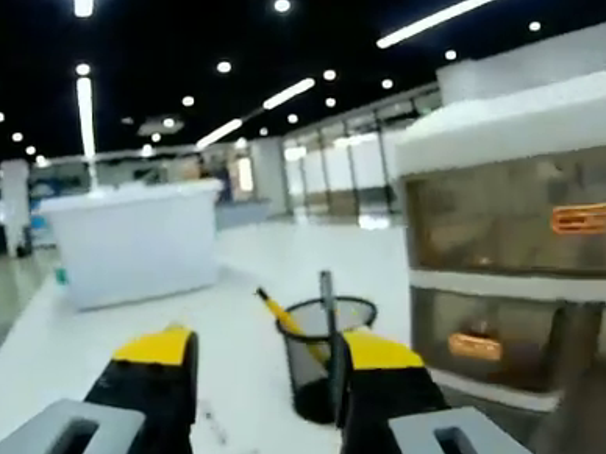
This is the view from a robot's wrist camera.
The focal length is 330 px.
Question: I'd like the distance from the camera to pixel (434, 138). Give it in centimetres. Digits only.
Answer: 17.0

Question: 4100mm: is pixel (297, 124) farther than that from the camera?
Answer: Yes

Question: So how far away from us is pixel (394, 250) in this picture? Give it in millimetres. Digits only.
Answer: 845

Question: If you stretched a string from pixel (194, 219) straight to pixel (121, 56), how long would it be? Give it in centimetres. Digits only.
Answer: 352.7

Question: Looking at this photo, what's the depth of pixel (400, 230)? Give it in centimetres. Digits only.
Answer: 109.8

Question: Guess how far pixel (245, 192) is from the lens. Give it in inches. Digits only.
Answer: 229.9

